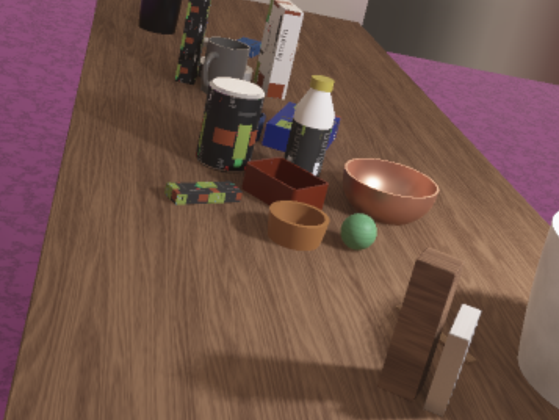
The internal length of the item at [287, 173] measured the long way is 8.5 cm.
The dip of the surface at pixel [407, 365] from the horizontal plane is 90 deg.
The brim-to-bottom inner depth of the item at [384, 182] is 4.4 cm.
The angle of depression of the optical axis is 23 deg.
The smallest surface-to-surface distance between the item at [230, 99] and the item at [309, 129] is 4.3 cm.
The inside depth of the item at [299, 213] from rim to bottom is 2.8 cm.
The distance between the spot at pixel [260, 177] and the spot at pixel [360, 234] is 16.5 cm.
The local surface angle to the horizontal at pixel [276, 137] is 90 deg.
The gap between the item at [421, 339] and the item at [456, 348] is 0.8 cm.
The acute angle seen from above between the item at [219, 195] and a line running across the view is 32 deg.
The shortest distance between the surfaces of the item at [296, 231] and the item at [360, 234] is 1.7 cm.
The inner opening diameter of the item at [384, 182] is 12.1 cm.
